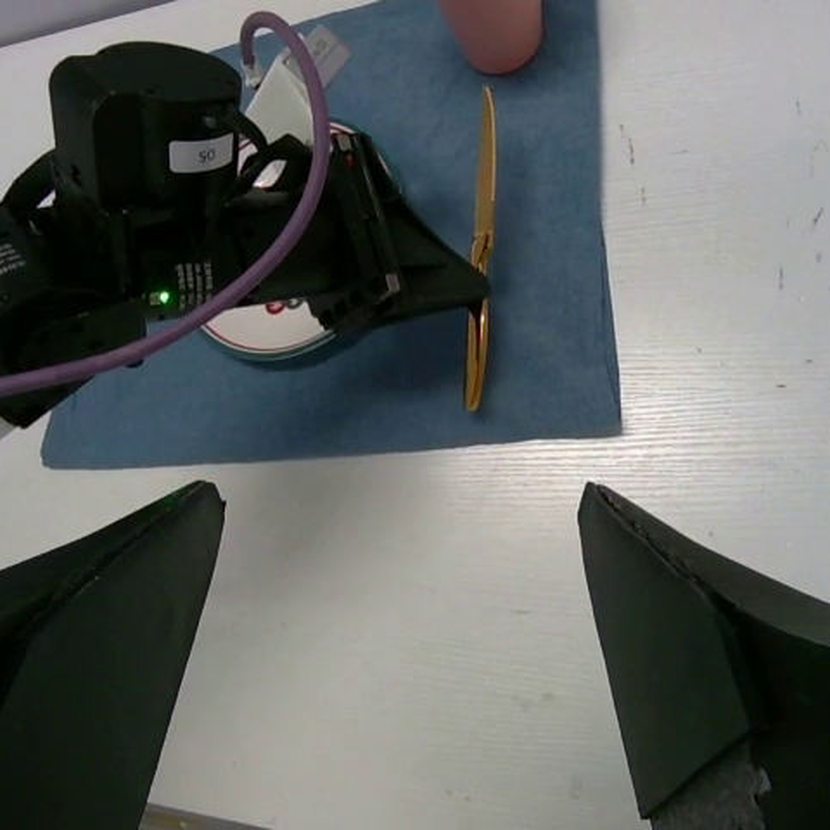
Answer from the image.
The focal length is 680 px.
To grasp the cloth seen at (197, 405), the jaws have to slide left.
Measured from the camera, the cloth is 21.2in away.
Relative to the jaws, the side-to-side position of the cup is 2.1in right.
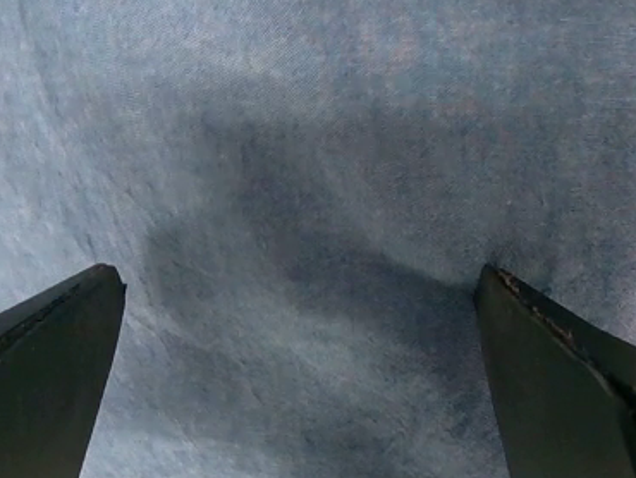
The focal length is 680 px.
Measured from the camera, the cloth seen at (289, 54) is 5.2in away.
